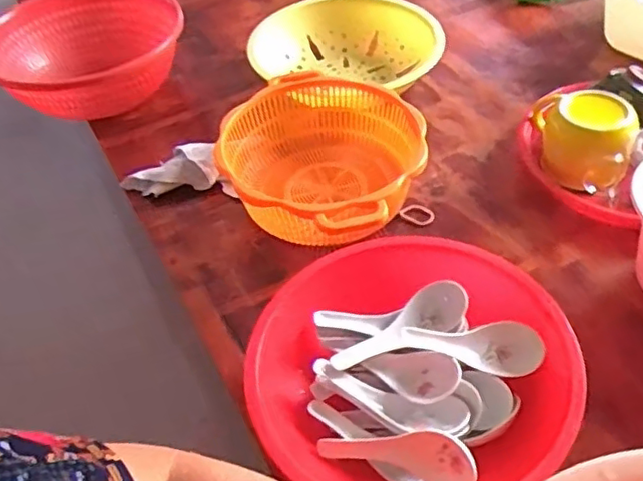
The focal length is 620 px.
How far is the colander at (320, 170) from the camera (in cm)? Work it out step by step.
Endpoints: (214, 156), (428, 156)
True size ≈ 23.7 cm
Size in the image = 428 - 214 = 214 px
Distance from the camera = focal length × true size / size in the image = 620 × 23.7 / 214 = 68.7 cm
